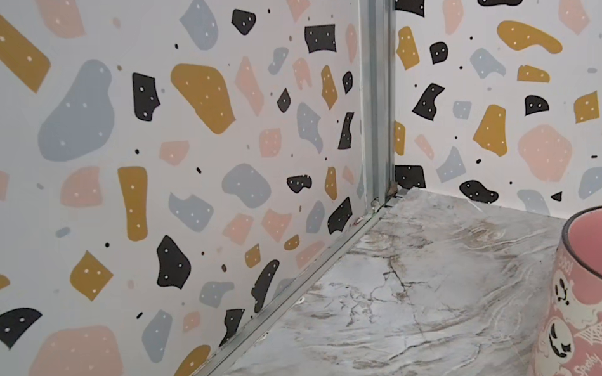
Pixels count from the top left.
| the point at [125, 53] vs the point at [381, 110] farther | point at [381, 110] |
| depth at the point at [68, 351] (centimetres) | 29.5 |
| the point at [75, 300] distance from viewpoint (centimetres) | 29.9 |
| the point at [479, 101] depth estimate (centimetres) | 50.1 |
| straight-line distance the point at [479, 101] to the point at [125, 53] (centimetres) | 36.7 |
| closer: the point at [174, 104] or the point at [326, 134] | point at [174, 104] |
